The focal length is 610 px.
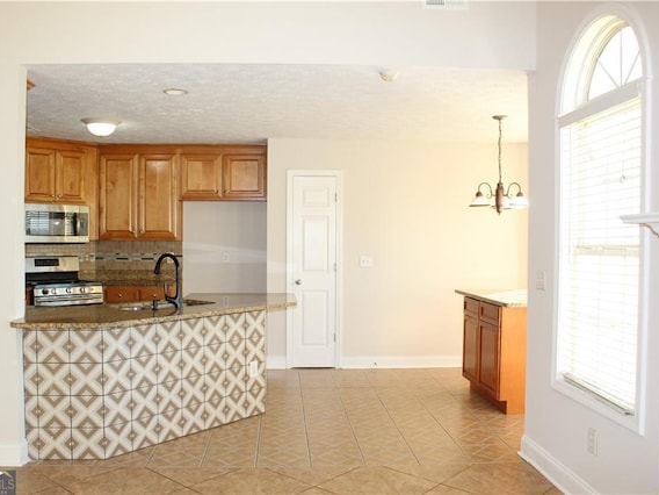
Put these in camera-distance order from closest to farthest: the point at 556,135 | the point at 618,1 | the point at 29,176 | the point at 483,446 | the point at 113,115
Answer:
the point at 618,1, the point at 556,135, the point at 483,446, the point at 113,115, the point at 29,176

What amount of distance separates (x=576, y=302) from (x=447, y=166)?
3435 millimetres

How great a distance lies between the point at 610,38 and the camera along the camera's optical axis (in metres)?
3.11

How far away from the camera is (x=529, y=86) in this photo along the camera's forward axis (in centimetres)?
390

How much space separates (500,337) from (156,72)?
3.21 metres

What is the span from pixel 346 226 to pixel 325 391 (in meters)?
1.80

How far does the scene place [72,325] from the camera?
3.63m

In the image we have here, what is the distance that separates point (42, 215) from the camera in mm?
6223

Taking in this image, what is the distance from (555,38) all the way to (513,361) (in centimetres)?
250

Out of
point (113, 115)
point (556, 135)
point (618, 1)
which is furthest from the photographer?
point (113, 115)

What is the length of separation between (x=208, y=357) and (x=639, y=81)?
10.3 ft

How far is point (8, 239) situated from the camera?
3.66m

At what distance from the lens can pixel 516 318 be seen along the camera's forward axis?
15.9ft

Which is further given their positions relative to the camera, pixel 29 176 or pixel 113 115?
pixel 29 176

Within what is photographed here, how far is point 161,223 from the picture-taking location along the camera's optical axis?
22.0 feet

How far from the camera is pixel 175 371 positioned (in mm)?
4133

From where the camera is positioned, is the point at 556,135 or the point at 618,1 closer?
the point at 618,1

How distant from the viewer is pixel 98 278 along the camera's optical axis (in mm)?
6919

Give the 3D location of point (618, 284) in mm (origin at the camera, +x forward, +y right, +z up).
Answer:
(2899, 1361, -172)

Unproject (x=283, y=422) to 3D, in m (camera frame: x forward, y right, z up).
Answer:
(4.60, -0.35, -1.32)

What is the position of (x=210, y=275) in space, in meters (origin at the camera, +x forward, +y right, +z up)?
(7.08, -1.39, -0.33)

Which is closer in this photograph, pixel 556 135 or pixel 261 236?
pixel 556 135

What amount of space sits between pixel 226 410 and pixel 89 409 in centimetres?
106
